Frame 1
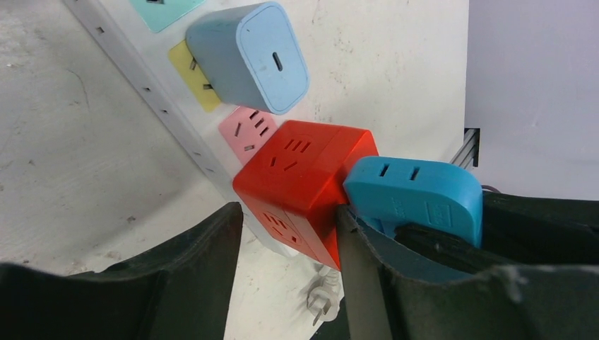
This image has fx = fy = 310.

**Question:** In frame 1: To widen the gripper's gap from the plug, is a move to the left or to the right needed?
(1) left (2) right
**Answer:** (1) left

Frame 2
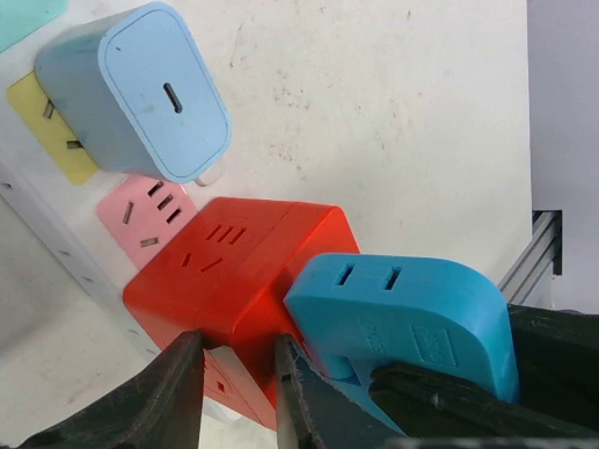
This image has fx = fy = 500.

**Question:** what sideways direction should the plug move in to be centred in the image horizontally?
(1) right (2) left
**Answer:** (1) right

